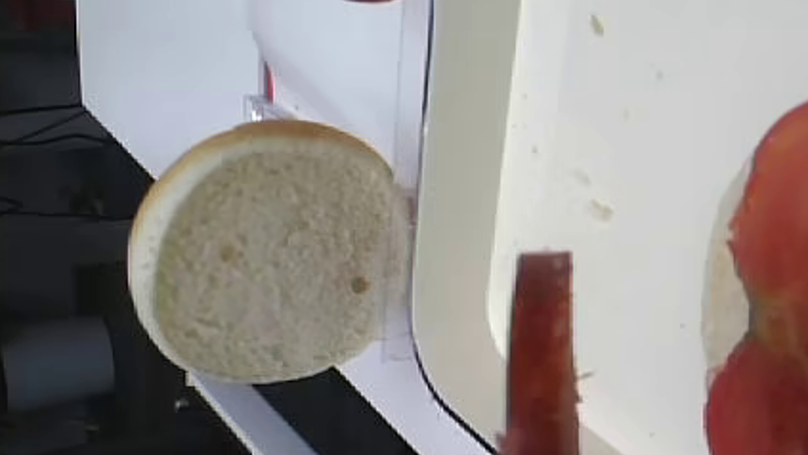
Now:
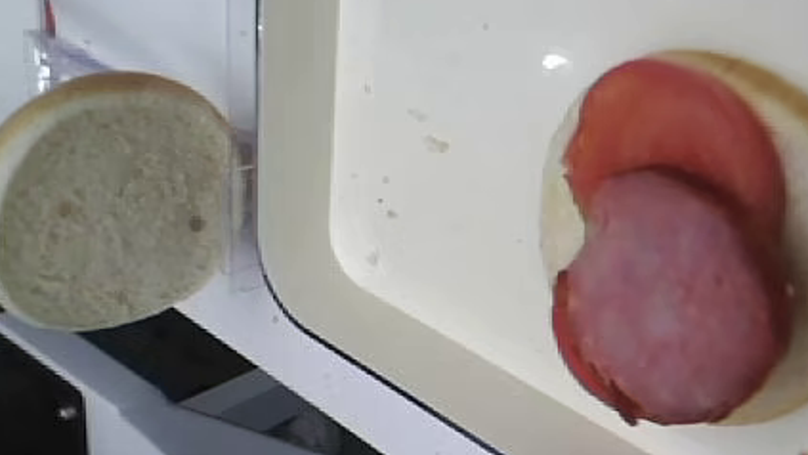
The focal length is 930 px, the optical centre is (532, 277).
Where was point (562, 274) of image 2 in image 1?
[721, 368]
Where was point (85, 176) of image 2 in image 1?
[248, 224]
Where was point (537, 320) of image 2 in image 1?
[695, 425]
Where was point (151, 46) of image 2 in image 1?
[347, 109]
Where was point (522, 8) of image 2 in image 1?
[702, 52]
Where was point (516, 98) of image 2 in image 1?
[688, 157]
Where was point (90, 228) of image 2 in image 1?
[250, 277]
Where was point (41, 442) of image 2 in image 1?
out of view
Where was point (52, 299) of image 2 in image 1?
[206, 346]
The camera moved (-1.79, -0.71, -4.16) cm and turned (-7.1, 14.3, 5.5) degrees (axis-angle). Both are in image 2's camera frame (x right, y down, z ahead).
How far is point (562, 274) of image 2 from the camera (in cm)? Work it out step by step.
Match in image 1: (721, 368)
Lens distortion: small
Corrected for the turn = (721, 368) rotated by (7.1, -14.3, -5.5) degrees = (488, 244)
Shift in x = 488 - 562 = -74 px
Pixels from centre = 488 - 532 = -44 px
Depth = (focal length * move right - pixels from centre * move ahead) / shift = (930 * (-1.79) - (-44) * (-4.16)) / (-74) = (-1664.7 - 183.04) / (-74) = -1847.74 / (-74) = 25.0 cm
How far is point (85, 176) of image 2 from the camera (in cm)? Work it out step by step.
Match in image 1: (248, 224)
Lens distortion: small
Corrected for the turn = (248, 224) rotated by (7.1, -14.3, -5.5) degrees = (-50, 137)
Shift in x = -50 - 85 = -135 px
Pixels from centre = -50 - 532 = -582 px
Depth = (focal length * move right - pixels from centre * move ahead) / shift = (930 * (-1.79) - (-582) * (-4.16)) / (-135) = (-1664.7 - 2421.12) / (-135) = -4085.82 / (-135) = 30.3 cm
